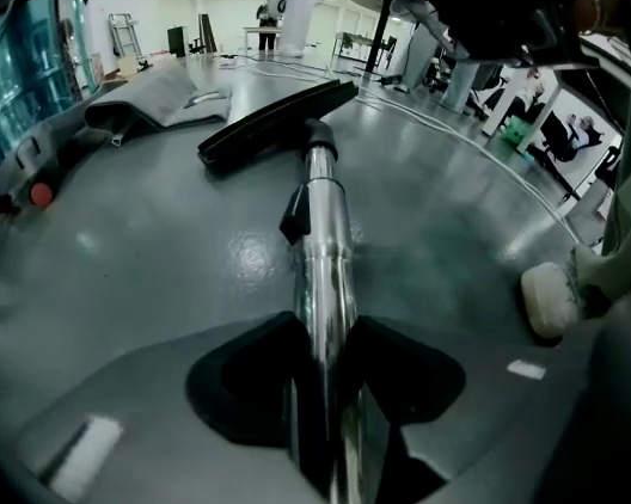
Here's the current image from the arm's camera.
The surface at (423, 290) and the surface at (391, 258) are 4 centimetres apart.
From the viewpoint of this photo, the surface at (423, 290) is 13 centimetres away.
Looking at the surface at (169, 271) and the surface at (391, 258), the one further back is the surface at (391, 258).
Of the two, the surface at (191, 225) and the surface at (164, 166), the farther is the surface at (164, 166).
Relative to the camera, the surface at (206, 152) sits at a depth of 14 centimetres.
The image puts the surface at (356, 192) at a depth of 17 centimetres.
